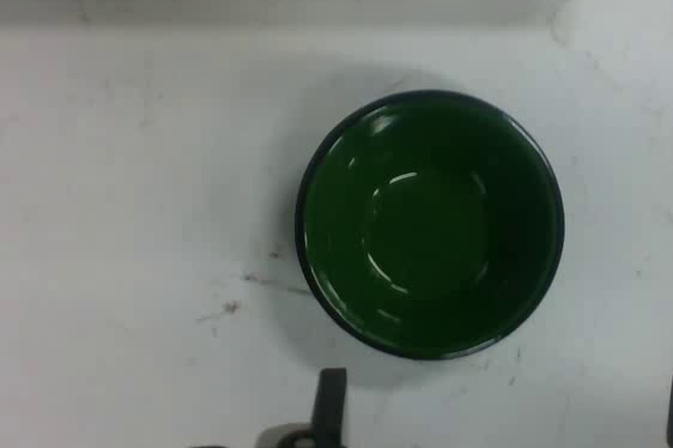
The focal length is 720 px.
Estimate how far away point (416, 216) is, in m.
0.47
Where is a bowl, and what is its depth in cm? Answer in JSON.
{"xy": [431, 222], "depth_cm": 47.3}
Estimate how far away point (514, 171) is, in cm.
44.2
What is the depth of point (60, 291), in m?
0.48
